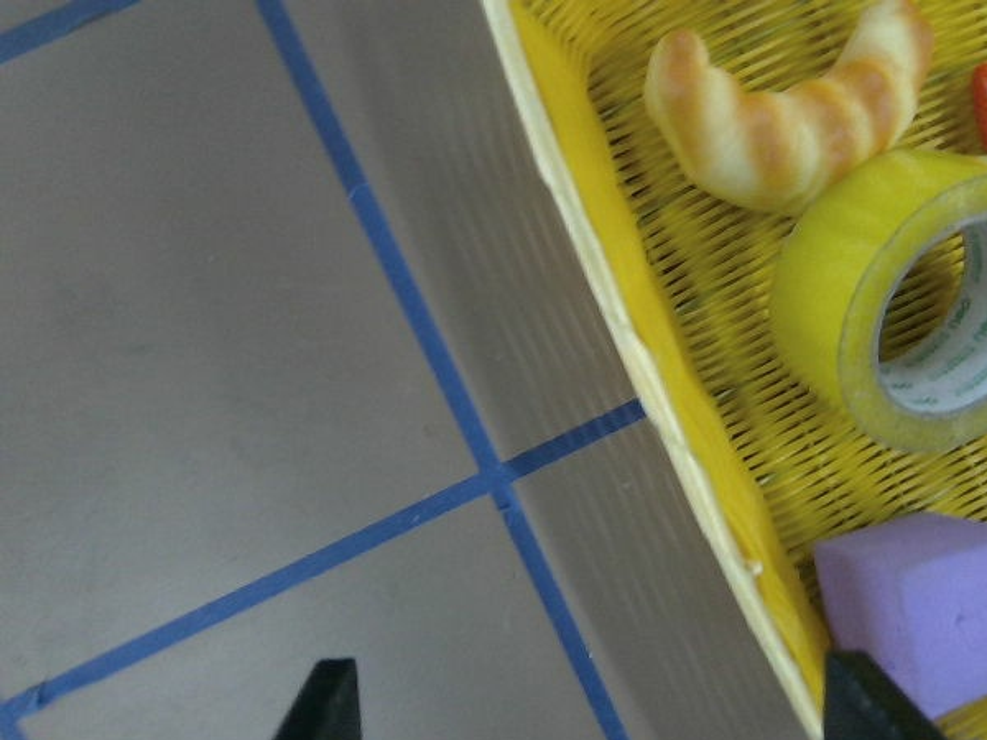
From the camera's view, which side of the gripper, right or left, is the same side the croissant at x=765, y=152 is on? right
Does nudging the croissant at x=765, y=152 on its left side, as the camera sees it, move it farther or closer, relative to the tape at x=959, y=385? closer
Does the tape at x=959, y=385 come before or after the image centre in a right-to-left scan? before
